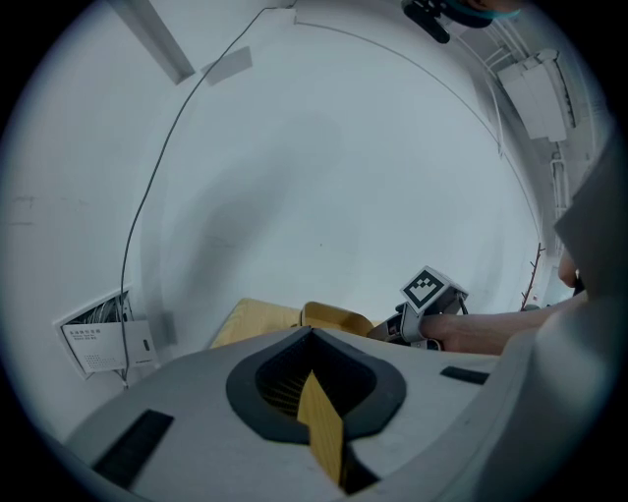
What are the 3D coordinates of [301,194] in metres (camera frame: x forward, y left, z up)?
(0.443, 0.040, 0.178)

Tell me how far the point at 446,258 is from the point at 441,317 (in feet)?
1.921

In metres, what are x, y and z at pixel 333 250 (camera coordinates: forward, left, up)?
(0.487, -0.065, 0.003)

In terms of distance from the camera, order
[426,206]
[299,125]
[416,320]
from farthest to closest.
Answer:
[426,206] → [299,125] → [416,320]

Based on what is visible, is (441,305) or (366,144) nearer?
(441,305)

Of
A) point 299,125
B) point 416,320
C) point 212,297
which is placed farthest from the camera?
point 212,297

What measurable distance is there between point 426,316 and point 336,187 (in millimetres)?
419

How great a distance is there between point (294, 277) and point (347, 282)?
18.7 cm

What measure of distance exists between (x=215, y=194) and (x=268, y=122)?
11.56 inches

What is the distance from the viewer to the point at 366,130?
42.8cm

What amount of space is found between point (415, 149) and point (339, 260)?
0.546m

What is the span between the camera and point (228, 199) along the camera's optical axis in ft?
1.369

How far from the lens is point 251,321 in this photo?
37.5 cm

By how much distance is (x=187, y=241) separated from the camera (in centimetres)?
41.7

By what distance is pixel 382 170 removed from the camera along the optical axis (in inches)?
18.11

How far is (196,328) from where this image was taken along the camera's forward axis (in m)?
0.470

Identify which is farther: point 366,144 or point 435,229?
point 435,229

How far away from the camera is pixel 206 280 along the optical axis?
448mm

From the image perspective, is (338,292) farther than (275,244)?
Yes

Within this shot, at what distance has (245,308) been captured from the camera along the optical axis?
16.53 inches

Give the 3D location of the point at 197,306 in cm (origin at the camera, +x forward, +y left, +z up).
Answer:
(45.7, 44.2, -20.8)

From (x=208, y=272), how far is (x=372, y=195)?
62.1 centimetres

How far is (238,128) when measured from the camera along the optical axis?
0.376 m
